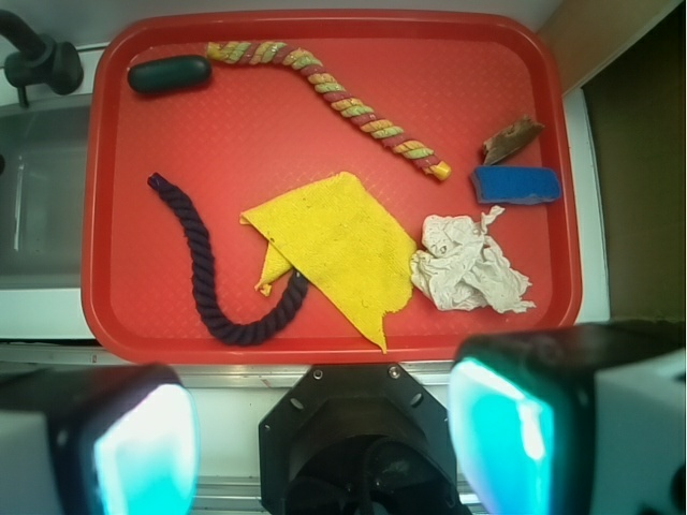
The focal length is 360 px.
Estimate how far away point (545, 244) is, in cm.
29.5
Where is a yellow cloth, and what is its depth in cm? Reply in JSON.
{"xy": [338, 246], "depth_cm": 28.8}
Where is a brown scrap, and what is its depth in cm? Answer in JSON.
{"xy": [513, 135], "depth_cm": 28.0}
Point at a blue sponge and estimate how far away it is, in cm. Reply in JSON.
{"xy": [515, 185], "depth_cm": 28.5}
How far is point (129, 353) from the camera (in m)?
0.274
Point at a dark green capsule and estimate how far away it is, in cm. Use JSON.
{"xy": [169, 74], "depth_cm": 28.5}
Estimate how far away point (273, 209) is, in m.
0.282
